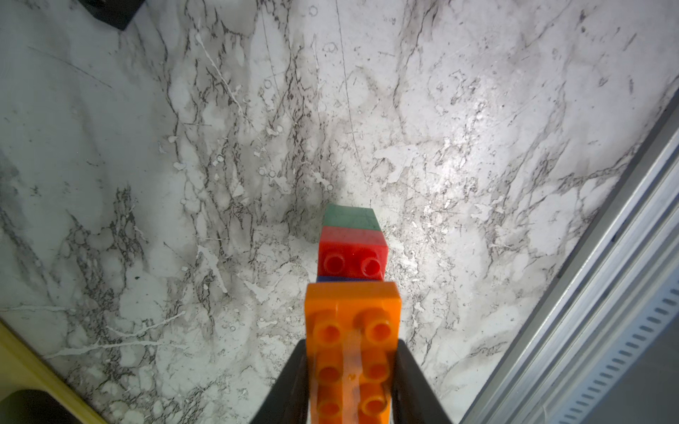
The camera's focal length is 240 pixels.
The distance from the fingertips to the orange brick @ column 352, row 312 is 0.026 metres.
